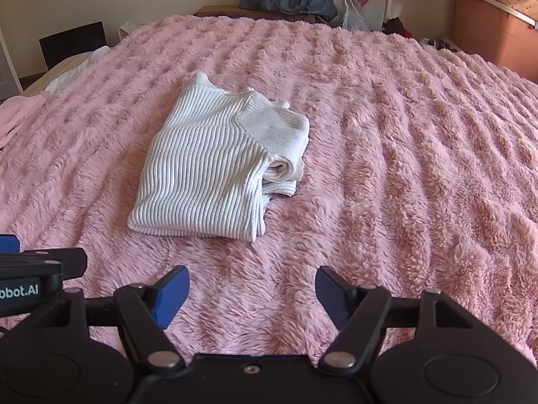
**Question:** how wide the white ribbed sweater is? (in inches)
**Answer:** 7.7 in

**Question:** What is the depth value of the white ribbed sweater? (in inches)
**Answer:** 14.0 in

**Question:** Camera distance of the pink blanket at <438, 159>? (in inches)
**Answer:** 15.4 in

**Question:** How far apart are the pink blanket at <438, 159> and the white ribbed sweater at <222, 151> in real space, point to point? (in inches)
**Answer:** 12.8 in

